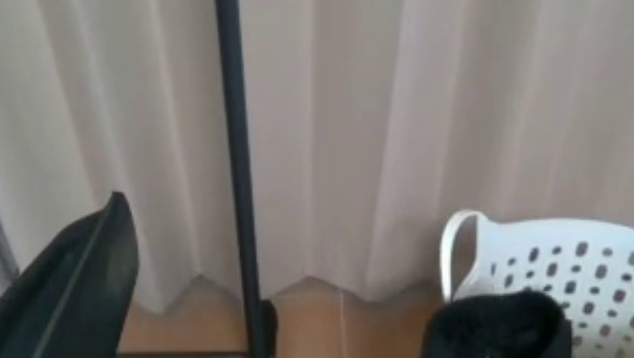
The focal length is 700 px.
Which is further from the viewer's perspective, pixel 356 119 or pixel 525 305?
pixel 356 119

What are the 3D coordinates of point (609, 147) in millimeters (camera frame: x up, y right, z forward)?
(46, 441, 1055)

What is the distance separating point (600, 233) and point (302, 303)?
0.533 metres

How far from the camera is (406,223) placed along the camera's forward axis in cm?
113.2

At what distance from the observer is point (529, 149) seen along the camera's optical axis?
1.031 meters

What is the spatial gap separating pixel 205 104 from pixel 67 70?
0.184 meters

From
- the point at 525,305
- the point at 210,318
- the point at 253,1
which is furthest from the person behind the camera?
the point at 210,318

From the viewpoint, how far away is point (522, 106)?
3.199 ft

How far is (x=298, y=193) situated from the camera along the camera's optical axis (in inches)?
44.73

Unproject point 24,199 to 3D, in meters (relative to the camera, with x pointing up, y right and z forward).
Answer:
(-0.032, -0.424, 1.042)

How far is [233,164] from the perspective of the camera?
0.778 m

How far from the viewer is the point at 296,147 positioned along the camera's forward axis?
1.090m

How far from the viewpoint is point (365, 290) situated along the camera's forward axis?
119.2cm

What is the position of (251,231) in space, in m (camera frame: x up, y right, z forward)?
(-0.064, -0.076, 0.835)

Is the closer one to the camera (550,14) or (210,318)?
(550,14)

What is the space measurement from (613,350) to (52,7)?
887 mm

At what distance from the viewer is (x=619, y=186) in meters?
1.100

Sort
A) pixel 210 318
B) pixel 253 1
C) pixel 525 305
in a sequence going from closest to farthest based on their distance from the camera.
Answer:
pixel 525 305
pixel 253 1
pixel 210 318

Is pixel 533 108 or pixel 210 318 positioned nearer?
pixel 533 108

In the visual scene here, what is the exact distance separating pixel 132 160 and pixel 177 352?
0.327 metres

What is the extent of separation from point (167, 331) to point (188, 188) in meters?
0.252

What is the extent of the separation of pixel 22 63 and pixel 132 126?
0.515ft

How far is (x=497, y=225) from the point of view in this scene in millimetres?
871
